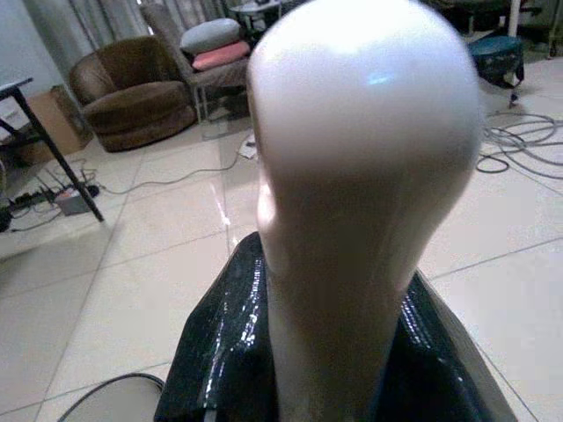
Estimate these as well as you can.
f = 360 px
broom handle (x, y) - 352,175
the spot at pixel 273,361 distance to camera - 6.1 cm.
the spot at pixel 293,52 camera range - 5.2 cm.
